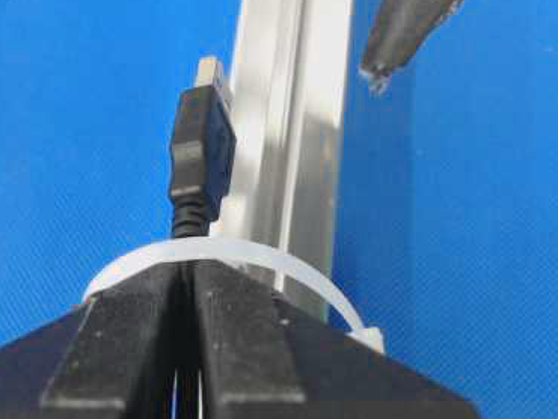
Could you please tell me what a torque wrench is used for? It is used to tighten bolts or nuts to a set torque.
Can you see whether the point at (484,336) or the plug at (202,159) is farther from the camera? the point at (484,336)
Is the point at (216,15) more than 20 centimetres from where the picture was taken? yes
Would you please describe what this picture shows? A black plug with a cable sits beside a silver metal rail on a blue surface, with a curved white strip and dark gripper parts in the foreground.
I'd like the distance from the camera to the point at (368,165). (in cm) approximately 27.0 centimetres
Depth to the point at (403,308), please. (in cm) approximately 25.0 centimetres
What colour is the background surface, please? Blue
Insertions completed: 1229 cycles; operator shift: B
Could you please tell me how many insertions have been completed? 1229 cycles
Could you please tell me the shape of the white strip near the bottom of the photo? A curved arc
